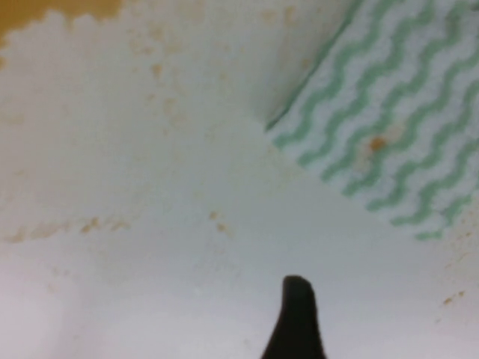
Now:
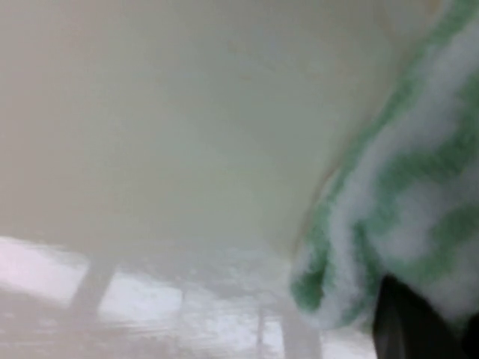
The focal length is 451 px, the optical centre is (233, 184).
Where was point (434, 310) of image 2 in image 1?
on the gripper
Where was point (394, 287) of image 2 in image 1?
on the gripper
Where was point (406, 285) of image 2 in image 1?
on the gripper
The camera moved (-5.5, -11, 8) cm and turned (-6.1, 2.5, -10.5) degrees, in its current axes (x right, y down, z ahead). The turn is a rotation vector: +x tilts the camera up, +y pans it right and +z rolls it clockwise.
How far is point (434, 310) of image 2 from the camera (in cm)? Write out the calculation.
Same point in image 1: it moves with the camera, so can't triangulate
Depth ≈ 9.7 cm
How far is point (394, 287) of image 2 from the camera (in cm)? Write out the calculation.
Same point in image 1: it moves with the camera, so can't triangulate
Depth ≈ 10.6 cm
